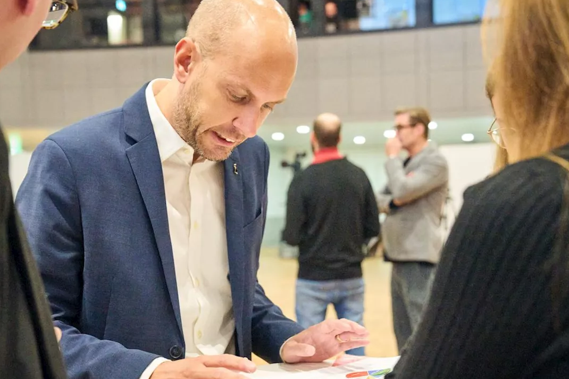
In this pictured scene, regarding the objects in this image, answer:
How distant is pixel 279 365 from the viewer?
1884mm

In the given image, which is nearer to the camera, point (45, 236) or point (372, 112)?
point (45, 236)

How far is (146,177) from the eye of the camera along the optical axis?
5.83 feet

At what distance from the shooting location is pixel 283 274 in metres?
11.3

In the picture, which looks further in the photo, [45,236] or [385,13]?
[385,13]

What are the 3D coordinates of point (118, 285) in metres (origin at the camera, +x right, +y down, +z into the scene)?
(-0.41, 0.23, 1.68)

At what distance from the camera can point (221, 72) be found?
187 centimetres

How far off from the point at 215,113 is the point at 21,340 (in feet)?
4.04

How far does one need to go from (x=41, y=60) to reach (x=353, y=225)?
9835mm

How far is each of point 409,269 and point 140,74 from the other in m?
9.13

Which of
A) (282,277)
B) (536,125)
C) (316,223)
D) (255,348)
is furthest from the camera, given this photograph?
(282,277)

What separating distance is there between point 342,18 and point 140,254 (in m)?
11.0

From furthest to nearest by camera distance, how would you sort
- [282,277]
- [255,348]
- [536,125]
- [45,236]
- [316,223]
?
1. [282,277]
2. [316,223]
3. [255,348]
4. [45,236]
5. [536,125]

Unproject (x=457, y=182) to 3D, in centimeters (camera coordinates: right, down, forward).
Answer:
(209, -8, 824)

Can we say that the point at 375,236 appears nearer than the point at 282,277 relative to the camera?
Yes

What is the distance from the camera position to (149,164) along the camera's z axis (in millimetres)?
1792

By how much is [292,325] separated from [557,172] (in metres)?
1.29

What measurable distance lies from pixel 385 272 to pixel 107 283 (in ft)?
33.6

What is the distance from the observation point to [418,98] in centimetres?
1190

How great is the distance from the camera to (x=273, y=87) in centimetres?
189

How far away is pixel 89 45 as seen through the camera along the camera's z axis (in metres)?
12.8

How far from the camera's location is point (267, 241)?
1652 centimetres

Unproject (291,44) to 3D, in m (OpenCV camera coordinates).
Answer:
(0.02, -0.40, 1.91)
